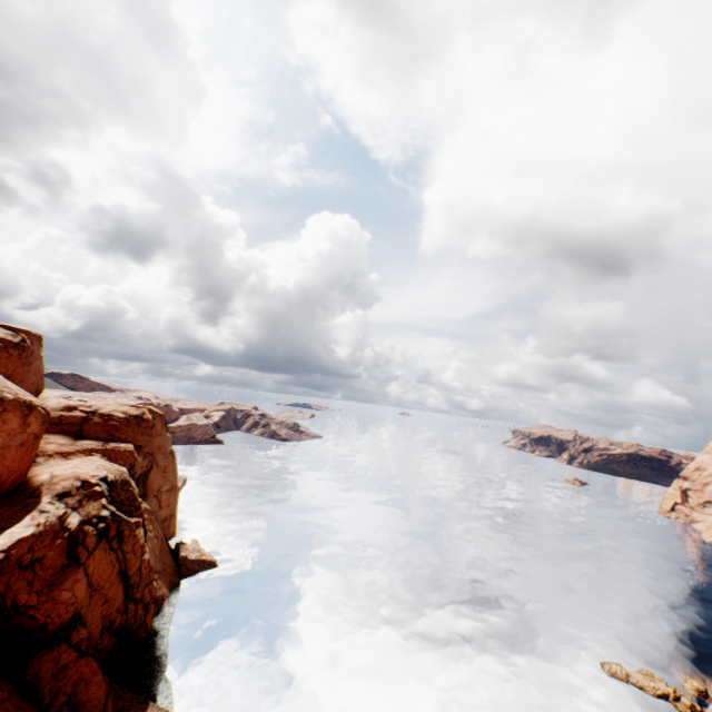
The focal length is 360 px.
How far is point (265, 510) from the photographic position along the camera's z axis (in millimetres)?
70188

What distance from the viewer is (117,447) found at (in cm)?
4531

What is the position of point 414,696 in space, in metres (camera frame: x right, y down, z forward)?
(5.13, 29.98, 31.30)

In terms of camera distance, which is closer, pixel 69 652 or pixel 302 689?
pixel 69 652

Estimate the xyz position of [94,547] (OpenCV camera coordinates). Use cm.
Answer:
(-2054, 1504, 2791)

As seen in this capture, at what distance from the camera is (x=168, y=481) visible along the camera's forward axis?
2114 inches

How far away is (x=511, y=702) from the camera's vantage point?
3191 centimetres

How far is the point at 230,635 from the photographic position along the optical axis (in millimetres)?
35938

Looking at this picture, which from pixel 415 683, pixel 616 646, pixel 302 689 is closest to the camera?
pixel 302 689

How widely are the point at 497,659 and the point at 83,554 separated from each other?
40335mm

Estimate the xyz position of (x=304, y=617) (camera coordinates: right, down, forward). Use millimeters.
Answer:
(-5794, 29346, 39875)

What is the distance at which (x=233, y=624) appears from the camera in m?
37.5

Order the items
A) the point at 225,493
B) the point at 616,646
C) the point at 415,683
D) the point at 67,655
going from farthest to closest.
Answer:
the point at 225,493, the point at 616,646, the point at 415,683, the point at 67,655

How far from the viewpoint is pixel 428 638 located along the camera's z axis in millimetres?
39031

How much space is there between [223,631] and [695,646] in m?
55.4

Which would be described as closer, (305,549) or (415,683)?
(415,683)

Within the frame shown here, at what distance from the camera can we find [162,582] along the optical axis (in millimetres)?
40906

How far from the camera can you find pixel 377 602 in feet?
146

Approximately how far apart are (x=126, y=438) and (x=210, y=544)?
20.5 m

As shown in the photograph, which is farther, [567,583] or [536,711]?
[567,583]

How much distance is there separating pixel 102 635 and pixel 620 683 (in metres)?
48.4

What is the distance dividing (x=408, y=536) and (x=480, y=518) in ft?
76.4

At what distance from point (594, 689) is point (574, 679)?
167 cm
